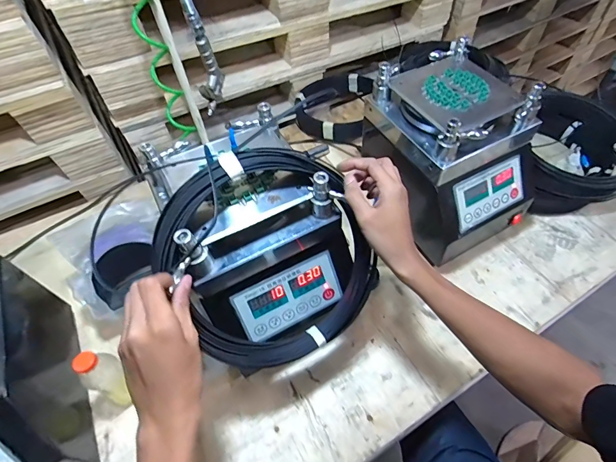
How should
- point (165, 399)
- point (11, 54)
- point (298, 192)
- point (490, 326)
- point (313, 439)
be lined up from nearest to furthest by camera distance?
point (165, 399) < point (490, 326) < point (298, 192) < point (313, 439) < point (11, 54)

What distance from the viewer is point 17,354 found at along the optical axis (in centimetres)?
62.1

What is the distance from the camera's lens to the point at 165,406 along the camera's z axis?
34.9cm

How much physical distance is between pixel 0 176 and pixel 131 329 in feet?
2.72

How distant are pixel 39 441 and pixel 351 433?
1.307 ft

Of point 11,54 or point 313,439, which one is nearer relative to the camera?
point 313,439

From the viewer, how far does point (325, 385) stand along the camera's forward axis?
589 millimetres

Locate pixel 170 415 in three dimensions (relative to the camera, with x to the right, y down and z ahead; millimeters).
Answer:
(-127, 173, 349)

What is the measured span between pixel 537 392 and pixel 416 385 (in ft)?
0.75

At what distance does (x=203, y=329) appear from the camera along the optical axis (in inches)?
18.02

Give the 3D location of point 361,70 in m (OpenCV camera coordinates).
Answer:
(0.175, -0.515, 1.136)

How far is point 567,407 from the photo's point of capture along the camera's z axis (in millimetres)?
359

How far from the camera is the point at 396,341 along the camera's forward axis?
0.62m

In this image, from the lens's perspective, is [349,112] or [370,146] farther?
[349,112]

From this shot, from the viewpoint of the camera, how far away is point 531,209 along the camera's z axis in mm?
743

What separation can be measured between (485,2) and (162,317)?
1471mm

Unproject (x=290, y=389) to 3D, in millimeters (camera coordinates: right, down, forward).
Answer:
(-25, 260, 592)

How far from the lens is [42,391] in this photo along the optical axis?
2.037 feet

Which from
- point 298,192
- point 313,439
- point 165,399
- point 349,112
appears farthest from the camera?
point 349,112

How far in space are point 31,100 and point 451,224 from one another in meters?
0.87

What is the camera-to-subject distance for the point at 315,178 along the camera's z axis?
45.2 cm

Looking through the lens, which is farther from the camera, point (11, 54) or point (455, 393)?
point (11, 54)

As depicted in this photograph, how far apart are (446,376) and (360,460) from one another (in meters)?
0.19
